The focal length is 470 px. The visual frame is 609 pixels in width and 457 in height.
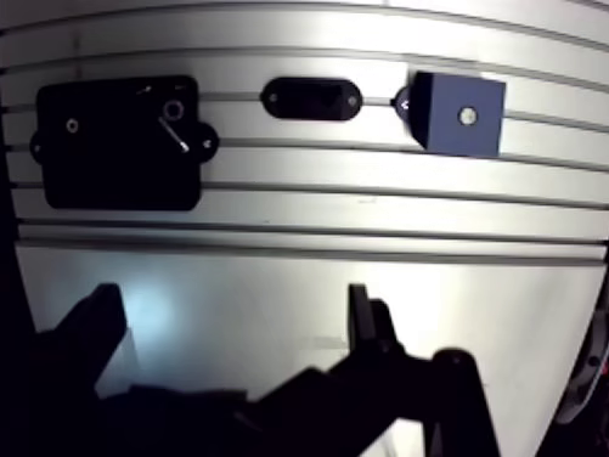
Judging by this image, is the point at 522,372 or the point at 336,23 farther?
the point at 522,372

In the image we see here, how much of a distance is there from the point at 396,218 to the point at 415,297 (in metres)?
0.101

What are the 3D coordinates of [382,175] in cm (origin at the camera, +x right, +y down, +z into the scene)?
(8.5, -5.8, 50.7)

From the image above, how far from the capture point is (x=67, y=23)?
1.478 ft

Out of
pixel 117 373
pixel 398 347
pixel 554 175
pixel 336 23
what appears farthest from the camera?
pixel 117 373

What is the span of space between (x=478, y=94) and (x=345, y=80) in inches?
5.41

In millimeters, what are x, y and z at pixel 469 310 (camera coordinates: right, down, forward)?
(208, 103, 555)

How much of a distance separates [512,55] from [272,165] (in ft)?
0.965

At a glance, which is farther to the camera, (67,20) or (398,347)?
(67,20)

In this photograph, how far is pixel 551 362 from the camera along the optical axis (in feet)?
1.918

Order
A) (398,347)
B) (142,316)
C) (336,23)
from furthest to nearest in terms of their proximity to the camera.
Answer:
1. (142,316)
2. (336,23)
3. (398,347)

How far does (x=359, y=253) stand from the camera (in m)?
0.538

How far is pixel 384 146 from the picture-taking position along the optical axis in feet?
1.645

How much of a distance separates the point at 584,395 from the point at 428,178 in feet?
1.440

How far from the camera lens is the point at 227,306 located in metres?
0.557

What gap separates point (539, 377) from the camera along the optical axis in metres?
0.595

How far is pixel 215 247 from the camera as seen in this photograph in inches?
21.26

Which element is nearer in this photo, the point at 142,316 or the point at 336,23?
the point at 336,23

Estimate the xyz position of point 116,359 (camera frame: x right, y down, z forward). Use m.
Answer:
(-0.264, 0.181, 0.594)

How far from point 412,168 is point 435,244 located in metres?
0.098

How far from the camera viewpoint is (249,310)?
558mm

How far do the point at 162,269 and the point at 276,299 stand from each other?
0.142 metres

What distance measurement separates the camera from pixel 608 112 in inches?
18.26
